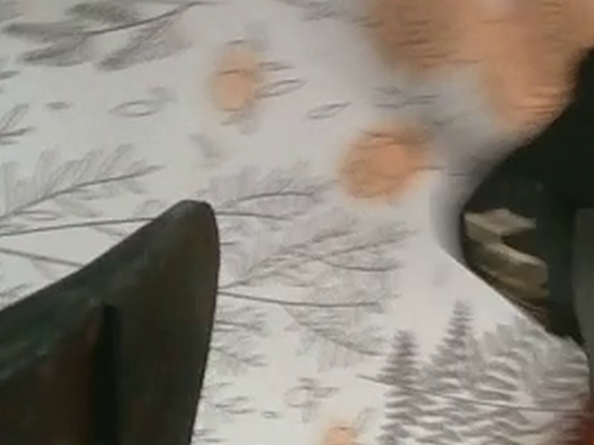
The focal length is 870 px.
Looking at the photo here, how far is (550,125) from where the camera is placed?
24.1cm

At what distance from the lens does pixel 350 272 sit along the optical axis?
9.11 inches

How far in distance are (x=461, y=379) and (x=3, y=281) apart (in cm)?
13.3

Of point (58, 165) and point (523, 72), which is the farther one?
point (523, 72)

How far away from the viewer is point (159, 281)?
0.121 meters

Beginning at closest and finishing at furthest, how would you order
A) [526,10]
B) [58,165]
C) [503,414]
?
1. [58,165]
2. [526,10]
3. [503,414]

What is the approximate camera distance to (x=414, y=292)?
0.242 metres

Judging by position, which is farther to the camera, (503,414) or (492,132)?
(503,414)

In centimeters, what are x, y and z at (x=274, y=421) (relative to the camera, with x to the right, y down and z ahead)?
(-0.5, 5.2, 23.9)

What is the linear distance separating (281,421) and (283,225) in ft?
0.182

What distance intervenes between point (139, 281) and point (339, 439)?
14.8 centimetres

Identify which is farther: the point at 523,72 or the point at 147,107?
the point at 523,72

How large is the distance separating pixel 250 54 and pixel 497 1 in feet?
0.226

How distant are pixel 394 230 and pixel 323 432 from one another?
60mm

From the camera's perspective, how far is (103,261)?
0.123 m

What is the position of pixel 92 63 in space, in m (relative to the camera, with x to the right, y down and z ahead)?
(-0.043, -0.034, 0.187)

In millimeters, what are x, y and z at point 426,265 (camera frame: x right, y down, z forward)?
(36, 12, 240)

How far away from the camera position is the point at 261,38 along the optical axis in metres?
0.199

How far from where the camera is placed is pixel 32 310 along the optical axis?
0.105 metres

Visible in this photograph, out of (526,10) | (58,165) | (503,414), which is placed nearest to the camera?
(58,165)

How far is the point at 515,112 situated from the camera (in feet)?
0.769

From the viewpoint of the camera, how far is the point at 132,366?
0.111 m

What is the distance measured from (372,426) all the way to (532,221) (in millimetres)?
77
